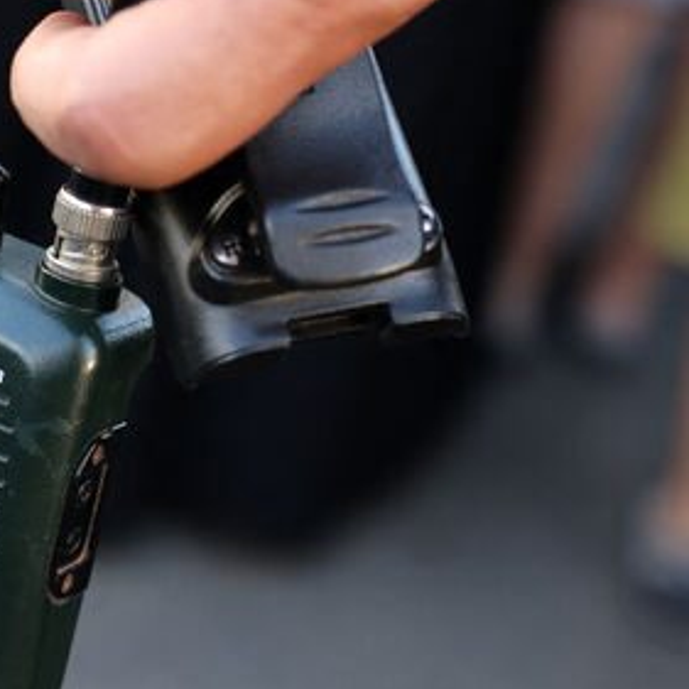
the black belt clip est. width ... 0.051 m
